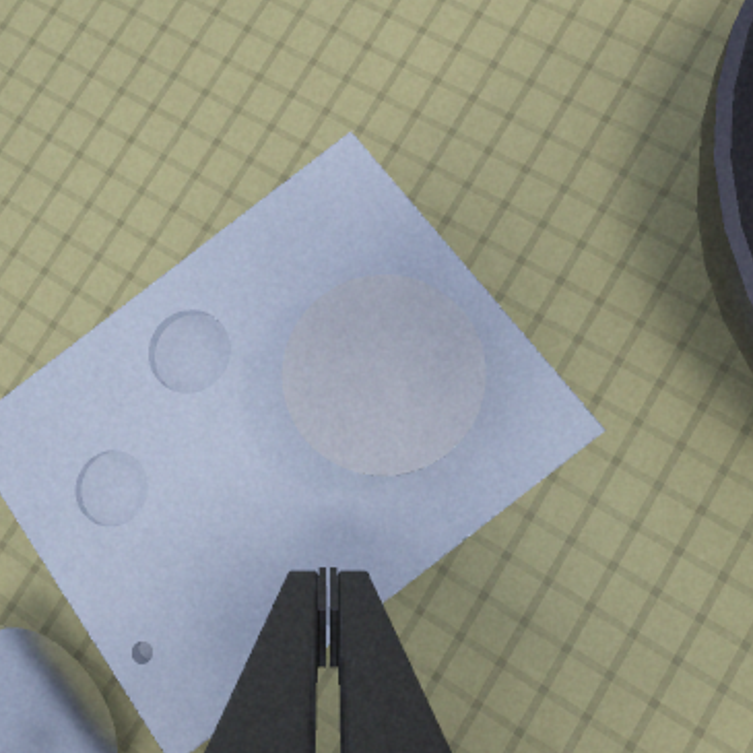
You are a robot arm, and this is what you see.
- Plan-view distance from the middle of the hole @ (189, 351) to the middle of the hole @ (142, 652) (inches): 3.2
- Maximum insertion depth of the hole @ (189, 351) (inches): 0.2
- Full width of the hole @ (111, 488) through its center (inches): 0.8
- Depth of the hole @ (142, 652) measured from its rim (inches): 0.2
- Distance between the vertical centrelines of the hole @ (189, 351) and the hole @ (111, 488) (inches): 1.7
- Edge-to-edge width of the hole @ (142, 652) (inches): 0.2
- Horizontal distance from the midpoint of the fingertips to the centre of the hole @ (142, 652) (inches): 2.3
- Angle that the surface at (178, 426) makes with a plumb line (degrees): 90
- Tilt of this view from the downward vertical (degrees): 9
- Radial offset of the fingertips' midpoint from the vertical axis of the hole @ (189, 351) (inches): 2.9
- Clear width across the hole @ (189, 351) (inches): 0.9
